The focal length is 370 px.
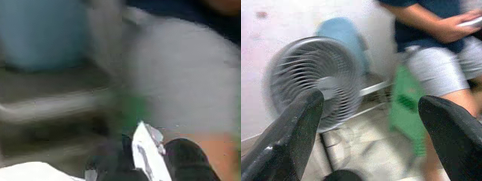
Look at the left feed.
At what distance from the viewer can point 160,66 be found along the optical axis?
0.674m

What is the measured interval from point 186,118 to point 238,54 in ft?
0.696

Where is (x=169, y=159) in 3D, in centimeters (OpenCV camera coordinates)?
(1.2, 1.7, 8.7)

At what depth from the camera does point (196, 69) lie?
65.7cm

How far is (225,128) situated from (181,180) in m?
0.590

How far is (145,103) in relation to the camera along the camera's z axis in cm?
70.0

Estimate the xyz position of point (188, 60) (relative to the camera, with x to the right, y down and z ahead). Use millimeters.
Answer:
(121, -51, 663)

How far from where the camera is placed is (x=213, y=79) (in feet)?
2.152

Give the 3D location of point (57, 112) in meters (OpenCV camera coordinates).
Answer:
(-0.175, 0.063, 1.030)

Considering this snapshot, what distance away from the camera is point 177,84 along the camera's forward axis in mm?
651

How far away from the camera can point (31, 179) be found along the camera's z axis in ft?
0.314

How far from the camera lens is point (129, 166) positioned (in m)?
0.077

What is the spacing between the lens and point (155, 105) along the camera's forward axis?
0.672 metres

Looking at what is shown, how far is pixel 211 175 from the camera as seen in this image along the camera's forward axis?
0.078 m
